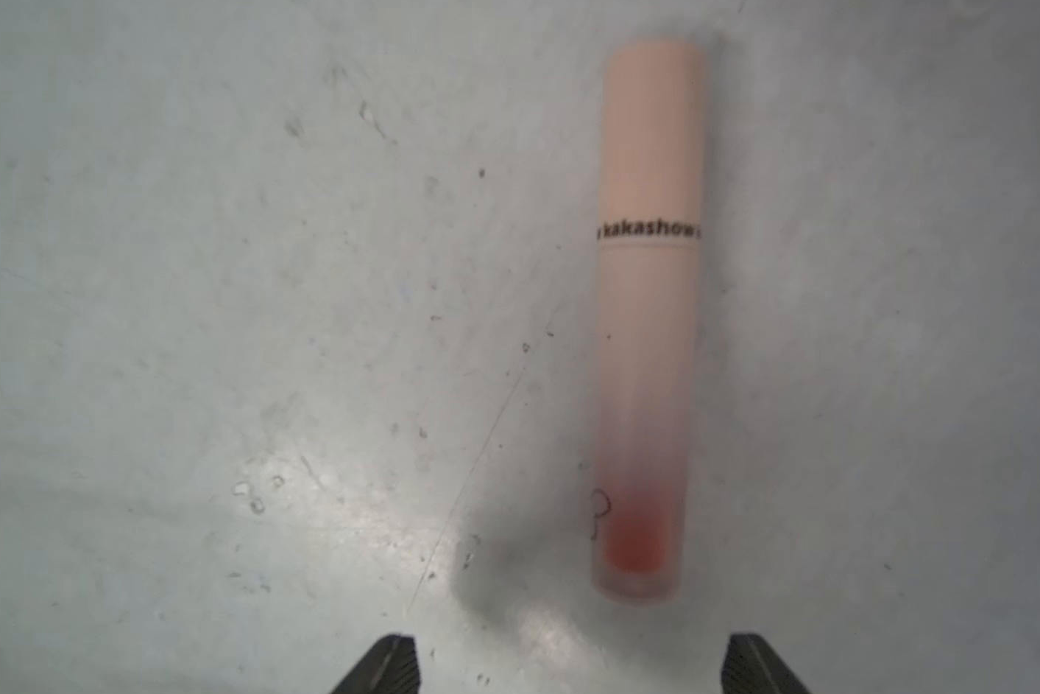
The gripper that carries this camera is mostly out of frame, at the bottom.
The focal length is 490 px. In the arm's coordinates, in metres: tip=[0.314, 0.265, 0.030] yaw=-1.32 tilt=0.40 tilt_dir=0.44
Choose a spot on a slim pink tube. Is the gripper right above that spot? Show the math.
Slim pink tube: pixel (651, 147)
Spot straight below the gripper: (577, 618)
Error right in the picture ≈ 0.014 m
Error up in the picture ≈ 0.089 m
Picture right, in the arm's axes = (cos(yaw), sin(yaw)) = (cos(-1.32), sin(-1.32)) = (0.248, -0.969)
Picture up, in the arm's axes = (-sin(yaw), cos(yaw)) = (0.969, 0.248)
Move = error right × picture right + error up × picture up = 0.014 × (0.248, -0.969) + 0.089 × (0.969, 0.248) = (0.090, 0.009) m
Target = tip + move = (0.314, 0.265) + (0.090, 0.009) = (0.404, 0.274) m
Distance to move = √(0.090² + 0.009²) = 0.090 m
Lined up (within 0.02 m)? 0.090 ≥ 0.02, so no
